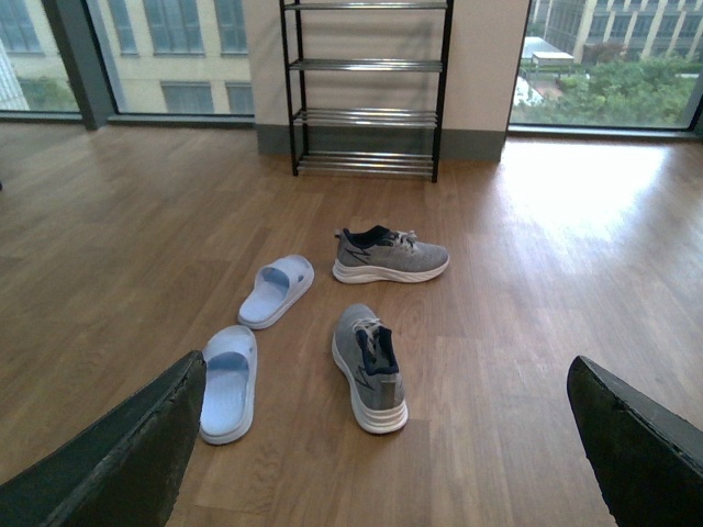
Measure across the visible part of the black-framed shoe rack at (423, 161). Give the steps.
True span ≈ 55.4 cm
Edge pixels: (287, 91), (445, 91)
Span in pixels = 445 - 287 = 158 px
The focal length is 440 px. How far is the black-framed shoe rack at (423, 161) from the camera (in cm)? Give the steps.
Distance from the camera = focal length * true span / span in pixels = 440 * 55.4 / 158 = 154.3 cm
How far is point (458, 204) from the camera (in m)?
1.340
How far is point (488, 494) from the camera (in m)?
0.585
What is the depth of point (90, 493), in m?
0.062
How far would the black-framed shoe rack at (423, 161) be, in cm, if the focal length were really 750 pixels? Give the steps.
Distance from the camera = focal length * true span / span in pixels = 750 * 55.4 / 158 = 263.0 cm
